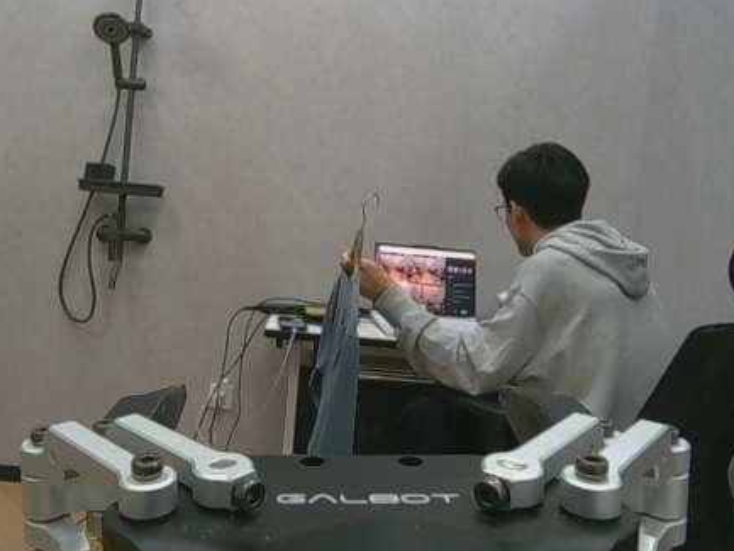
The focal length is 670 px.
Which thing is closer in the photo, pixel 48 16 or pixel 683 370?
pixel 683 370

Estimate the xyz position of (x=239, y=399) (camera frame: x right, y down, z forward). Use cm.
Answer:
(-45.1, 43.7, 235.2)

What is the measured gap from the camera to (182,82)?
2267mm

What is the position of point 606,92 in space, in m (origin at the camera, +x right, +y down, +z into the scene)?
(0.832, -0.642, 2.372)

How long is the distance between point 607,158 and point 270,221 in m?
1.203

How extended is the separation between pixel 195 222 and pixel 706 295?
161.4cm

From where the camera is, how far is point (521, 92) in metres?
2.352

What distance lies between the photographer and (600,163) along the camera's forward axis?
239.0 cm

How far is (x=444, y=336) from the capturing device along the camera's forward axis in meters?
1.433

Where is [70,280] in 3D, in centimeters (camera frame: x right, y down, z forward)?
(-105.4, 1.9, 229.7)

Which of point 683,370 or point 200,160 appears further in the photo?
point 200,160

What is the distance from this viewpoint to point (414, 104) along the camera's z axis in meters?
2.330

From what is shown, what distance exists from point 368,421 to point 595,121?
4.268 feet

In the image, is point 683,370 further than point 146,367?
No

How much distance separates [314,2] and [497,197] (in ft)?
3.042

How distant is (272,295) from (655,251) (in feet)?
4.206

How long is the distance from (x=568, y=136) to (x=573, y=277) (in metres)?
1.151

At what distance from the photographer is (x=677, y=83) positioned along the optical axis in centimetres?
218.2

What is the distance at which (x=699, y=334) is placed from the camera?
1.155m

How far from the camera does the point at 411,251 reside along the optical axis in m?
2.188

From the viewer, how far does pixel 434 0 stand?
2.303m
